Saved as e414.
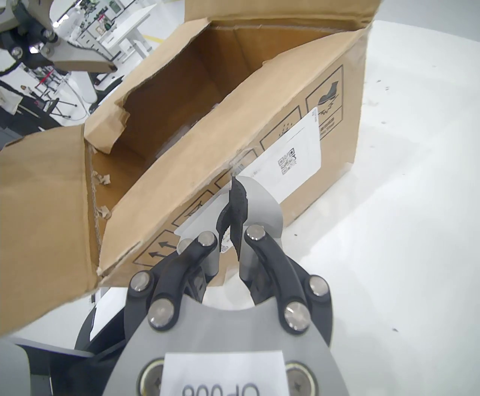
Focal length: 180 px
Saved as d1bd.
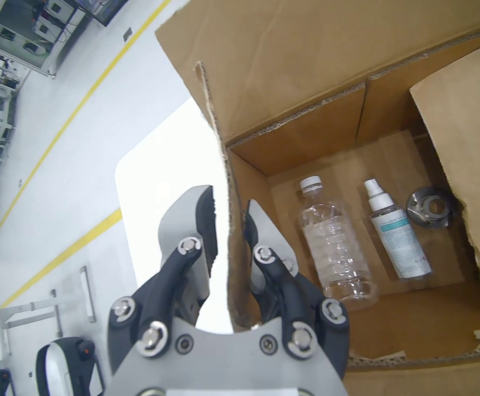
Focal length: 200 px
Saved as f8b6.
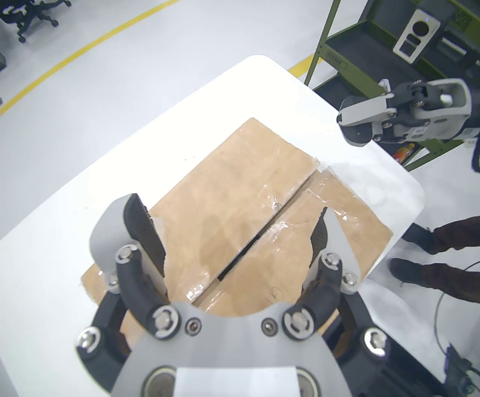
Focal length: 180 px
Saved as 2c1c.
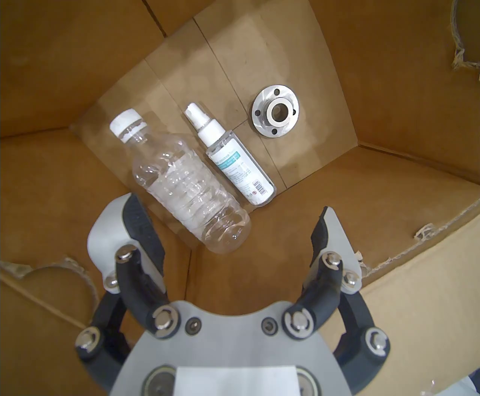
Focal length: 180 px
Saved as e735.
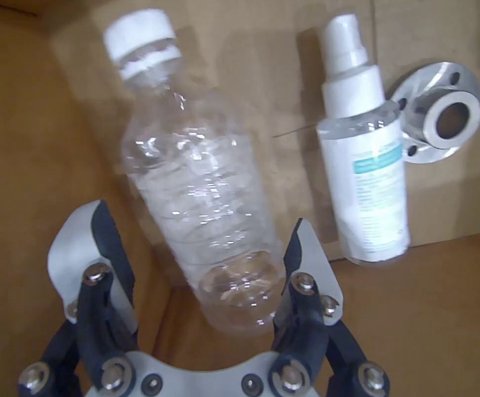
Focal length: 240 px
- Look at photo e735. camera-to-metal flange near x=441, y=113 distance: 13.4 cm.
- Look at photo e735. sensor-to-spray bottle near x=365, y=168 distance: 12.3 cm.
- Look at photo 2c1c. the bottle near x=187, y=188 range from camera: 19.7 cm.
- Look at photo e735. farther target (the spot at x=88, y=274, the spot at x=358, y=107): The spot at x=358, y=107.
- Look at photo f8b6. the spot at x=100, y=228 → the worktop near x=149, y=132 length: 43.7 cm.
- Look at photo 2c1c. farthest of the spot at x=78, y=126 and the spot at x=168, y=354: The spot at x=78, y=126.
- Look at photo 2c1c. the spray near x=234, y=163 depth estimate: 20.1 cm.
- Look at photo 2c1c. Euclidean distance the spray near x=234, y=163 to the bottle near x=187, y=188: 5.9 cm.
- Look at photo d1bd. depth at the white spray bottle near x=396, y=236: 24.9 cm.
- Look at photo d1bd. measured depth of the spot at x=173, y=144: 49.1 cm.
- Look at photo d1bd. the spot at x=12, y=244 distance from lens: 236.8 cm.
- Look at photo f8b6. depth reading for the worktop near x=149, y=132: 45.0 cm.
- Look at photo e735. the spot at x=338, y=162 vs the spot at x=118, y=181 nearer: The spot at x=338, y=162.
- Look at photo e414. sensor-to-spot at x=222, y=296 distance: 23.5 cm.
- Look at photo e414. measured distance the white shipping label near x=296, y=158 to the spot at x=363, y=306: 15.9 cm.
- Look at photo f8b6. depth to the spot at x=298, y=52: 132.5 cm.
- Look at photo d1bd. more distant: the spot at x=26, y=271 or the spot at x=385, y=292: The spot at x=26, y=271.
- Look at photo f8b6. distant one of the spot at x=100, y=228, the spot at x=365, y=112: The spot at x=365, y=112.
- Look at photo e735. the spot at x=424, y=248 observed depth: 18.0 cm.
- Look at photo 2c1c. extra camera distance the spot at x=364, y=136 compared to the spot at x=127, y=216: 13.7 cm.
